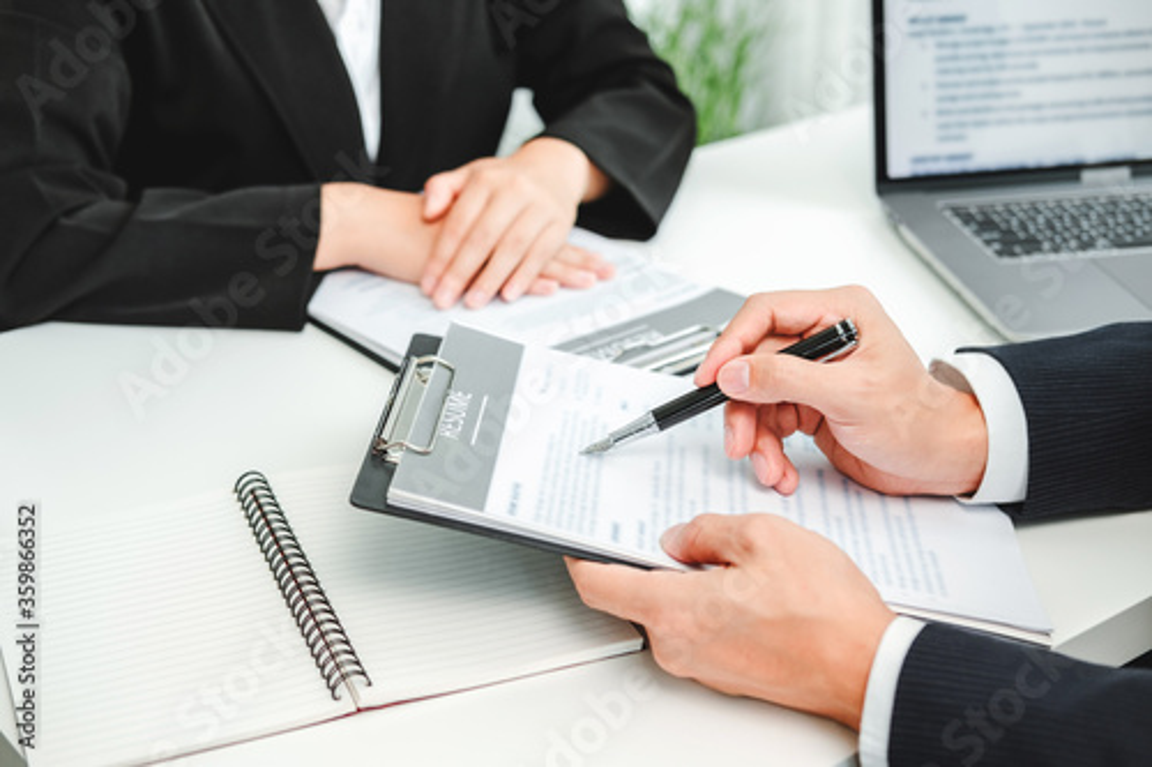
Q1. What's the as-the-crow-flies distance from the clipboard at <422, 438> to the spiral notebook at <282, 620>, in cm? Round it. Digits only.
A1. 10

Q2. From this vantage point, how far off is the document page at <708, 482>, in cm? Round it. Digits only.
A2. 81

Q3. what depth is the white shirt cuff at <996, 420> at
Measure in cm. Round it. Digits only.
A3. 84

